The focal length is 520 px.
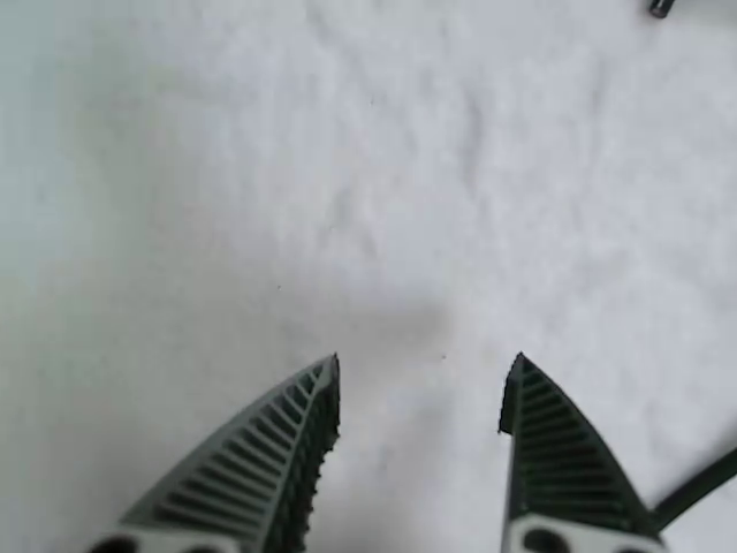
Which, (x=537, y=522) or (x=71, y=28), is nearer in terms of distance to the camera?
(x=537, y=522)

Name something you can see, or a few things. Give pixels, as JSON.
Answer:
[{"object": "black cable", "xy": [698, 490]}]

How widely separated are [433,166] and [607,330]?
0.065 m

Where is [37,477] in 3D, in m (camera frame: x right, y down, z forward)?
(-0.115, 0.069, 0.180)

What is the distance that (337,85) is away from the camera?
0.152 meters

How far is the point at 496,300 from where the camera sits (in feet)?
0.480

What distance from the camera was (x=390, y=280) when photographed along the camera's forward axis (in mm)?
152

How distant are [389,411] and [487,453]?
0.030m

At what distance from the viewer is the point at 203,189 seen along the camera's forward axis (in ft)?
0.532

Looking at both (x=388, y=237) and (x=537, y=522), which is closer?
(x=537, y=522)

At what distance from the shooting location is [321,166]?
15.4 centimetres

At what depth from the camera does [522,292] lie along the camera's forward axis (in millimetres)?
145

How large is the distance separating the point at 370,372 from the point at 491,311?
4.0 centimetres

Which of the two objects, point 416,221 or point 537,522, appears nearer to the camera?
point 537,522

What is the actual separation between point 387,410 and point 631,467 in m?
0.068

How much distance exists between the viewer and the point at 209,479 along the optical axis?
0.085 m

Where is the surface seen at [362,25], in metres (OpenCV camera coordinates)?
(-0.002, -0.072, 0.150)

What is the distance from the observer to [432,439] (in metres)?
0.152
